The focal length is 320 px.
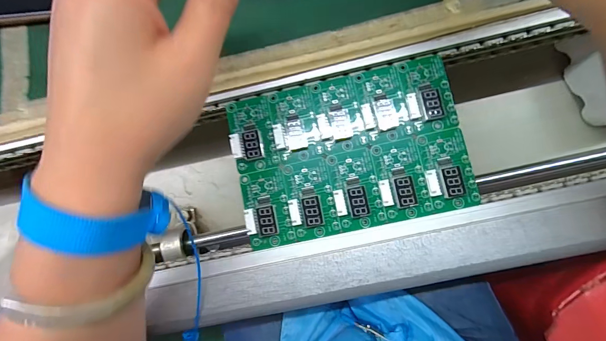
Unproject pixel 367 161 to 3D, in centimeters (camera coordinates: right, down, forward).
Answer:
(5.1, -0.7, 25.4)

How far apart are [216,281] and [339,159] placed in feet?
0.45

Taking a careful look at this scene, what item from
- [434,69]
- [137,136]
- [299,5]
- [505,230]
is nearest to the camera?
[137,136]

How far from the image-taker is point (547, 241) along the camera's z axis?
22.4 cm

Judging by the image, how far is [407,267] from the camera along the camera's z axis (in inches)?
9.11

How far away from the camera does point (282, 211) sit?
0.25 meters

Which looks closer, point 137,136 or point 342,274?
point 137,136

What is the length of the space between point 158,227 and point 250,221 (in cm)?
8.8

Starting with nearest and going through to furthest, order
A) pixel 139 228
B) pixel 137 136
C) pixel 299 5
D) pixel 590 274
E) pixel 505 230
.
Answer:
pixel 137 136, pixel 139 228, pixel 505 230, pixel 299 5, pixel 590 274

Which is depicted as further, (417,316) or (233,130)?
(417,316)

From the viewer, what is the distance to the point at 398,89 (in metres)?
0.26

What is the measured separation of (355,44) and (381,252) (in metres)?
0.16

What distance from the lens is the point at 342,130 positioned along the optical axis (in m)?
0.26

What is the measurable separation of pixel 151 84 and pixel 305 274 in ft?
0.55

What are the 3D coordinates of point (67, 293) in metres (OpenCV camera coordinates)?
(-0.106, 0.055, 0.141)

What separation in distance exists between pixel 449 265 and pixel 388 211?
0.188 ft

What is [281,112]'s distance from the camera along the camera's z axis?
0.864 ft

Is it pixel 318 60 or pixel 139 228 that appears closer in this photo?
pixel 139 228

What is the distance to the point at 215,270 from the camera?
24.8 cm

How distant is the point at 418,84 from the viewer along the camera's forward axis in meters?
0.26

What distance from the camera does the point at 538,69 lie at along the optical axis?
13.55 inches

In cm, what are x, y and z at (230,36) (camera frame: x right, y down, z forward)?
(-6.4, -11.8, 27.8)

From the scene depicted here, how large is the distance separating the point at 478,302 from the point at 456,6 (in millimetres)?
330
